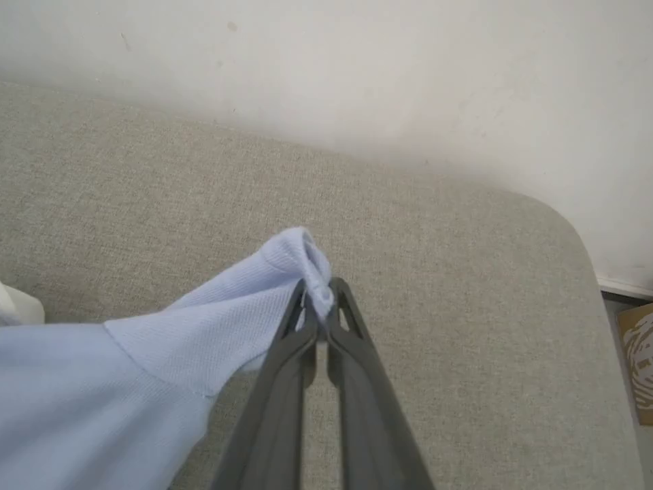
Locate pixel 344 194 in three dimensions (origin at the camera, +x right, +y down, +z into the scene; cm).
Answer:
(1.7, -4.9, 32.3)

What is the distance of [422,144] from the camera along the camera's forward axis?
1.480ft

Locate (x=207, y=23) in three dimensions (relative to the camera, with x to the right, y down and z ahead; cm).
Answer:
(-12.3, -22.8, 33.7)

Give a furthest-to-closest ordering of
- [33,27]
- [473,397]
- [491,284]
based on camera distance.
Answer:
[33,27] > [491,284] > [473,397]

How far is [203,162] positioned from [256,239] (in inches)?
3.79

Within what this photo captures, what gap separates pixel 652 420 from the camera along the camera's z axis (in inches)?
26.36

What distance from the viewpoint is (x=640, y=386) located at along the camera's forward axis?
0.690m

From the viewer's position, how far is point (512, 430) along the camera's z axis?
0.828 ft

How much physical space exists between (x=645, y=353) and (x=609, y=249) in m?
0.268

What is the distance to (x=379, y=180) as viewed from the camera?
347 mm

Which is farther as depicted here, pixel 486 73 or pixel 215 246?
pixel 486 73

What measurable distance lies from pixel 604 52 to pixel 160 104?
50.8 cm

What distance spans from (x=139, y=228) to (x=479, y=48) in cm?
35.4

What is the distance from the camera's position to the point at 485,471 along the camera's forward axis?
9.19 inches

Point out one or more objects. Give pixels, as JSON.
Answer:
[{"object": "sleeve", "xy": [256, 300]}]

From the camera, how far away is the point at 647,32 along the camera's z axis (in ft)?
0.952

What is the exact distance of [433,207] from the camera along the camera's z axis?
0.345m

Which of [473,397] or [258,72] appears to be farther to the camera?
[258,72]
